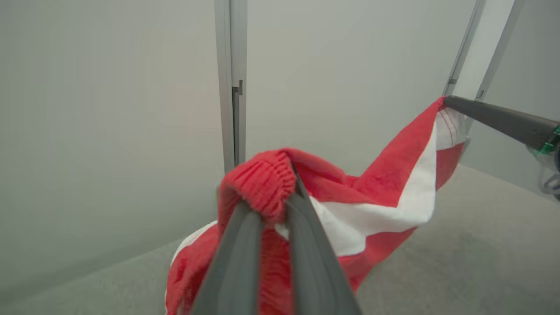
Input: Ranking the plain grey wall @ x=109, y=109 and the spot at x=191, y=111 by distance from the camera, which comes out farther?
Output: spot at x=191, y=111
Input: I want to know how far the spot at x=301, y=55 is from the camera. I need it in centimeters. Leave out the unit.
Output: 49.6
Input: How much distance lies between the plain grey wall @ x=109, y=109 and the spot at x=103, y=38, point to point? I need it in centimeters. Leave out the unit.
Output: 11.4
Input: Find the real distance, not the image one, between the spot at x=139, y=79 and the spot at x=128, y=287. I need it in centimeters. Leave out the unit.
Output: 32.3
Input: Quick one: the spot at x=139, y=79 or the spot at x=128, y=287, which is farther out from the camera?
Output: spot at x=139, y=79
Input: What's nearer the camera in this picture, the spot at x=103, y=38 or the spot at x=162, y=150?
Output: spot at x=103, y=38
